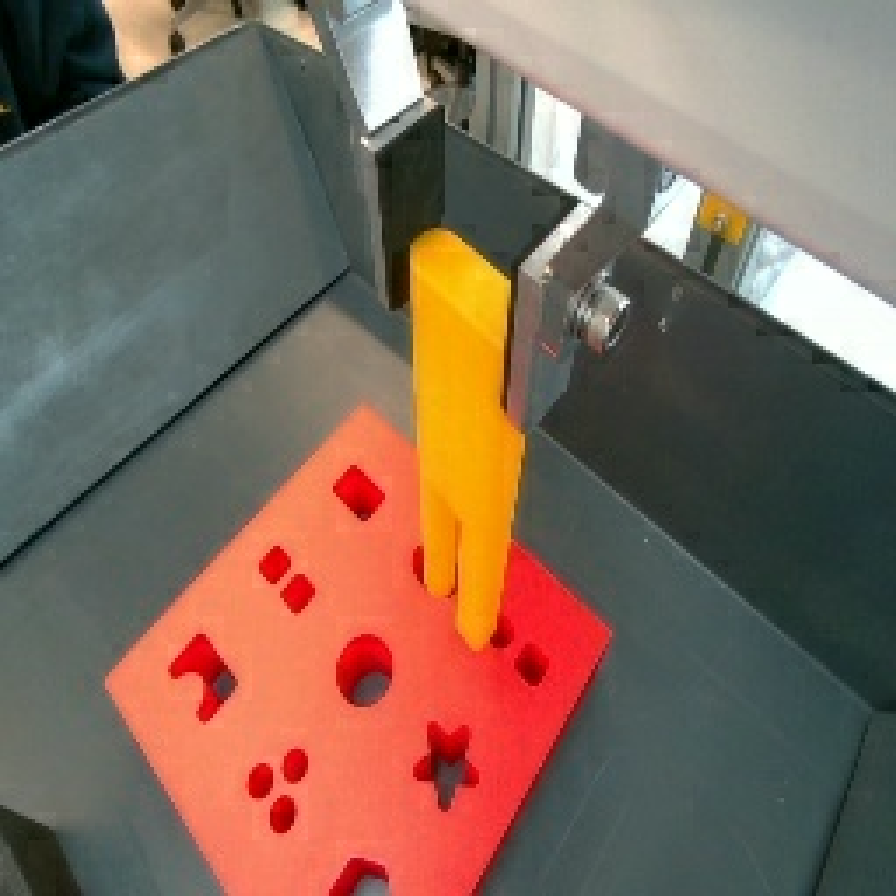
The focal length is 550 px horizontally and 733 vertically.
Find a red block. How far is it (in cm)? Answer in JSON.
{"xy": [320, 719], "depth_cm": 32.6}
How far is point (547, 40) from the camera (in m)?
0.077
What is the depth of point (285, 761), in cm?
31.7
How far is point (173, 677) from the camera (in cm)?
34.0
